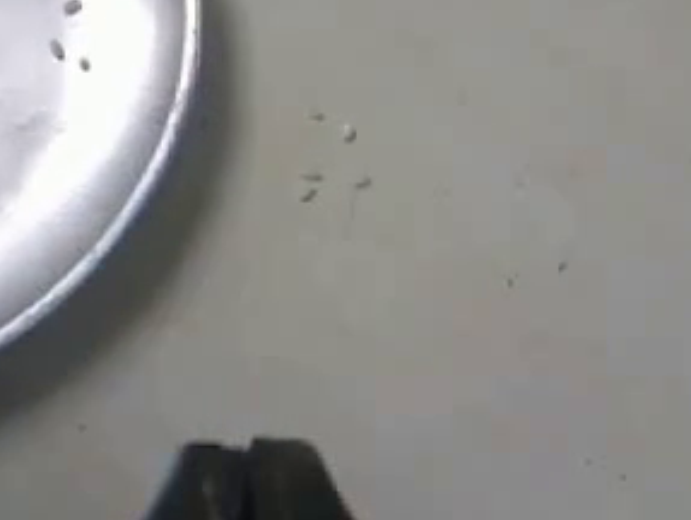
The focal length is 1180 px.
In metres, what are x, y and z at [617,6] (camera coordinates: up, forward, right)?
(0.068, 0.322, 0.072)

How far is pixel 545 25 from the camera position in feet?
1.04

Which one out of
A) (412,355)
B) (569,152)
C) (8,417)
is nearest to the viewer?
(8,417)

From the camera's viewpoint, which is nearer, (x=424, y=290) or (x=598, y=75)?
(x=424, y=290)

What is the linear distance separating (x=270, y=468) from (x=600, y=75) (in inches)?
8.98

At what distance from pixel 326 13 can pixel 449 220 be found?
0.209ft

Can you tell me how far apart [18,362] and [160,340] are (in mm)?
32

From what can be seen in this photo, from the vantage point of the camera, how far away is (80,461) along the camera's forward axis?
25.9 cm

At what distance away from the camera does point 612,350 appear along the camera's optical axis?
29.0 centimetres

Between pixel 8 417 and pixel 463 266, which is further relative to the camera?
pixel 463 266

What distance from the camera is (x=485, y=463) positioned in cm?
27.5

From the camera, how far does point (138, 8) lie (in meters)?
0.29

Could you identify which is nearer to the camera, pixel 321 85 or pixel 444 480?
pixel 444 480

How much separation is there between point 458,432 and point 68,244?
3.89 inches

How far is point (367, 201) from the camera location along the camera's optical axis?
0.29 m

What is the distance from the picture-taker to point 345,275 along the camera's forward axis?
0.932 feet

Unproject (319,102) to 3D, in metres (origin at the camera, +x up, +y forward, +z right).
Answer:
(0.040, 0.298, -0.007)

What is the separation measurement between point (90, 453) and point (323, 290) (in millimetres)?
66

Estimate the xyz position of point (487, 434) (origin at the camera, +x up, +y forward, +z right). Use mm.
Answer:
(-40, 277, 32)

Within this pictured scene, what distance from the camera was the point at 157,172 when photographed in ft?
0.88

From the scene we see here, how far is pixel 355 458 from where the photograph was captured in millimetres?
270

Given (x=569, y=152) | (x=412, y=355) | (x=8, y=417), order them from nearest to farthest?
(x=8, y=417) → (x=412, y=355) → (x=569, y=152)

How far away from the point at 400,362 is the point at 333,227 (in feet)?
0.12
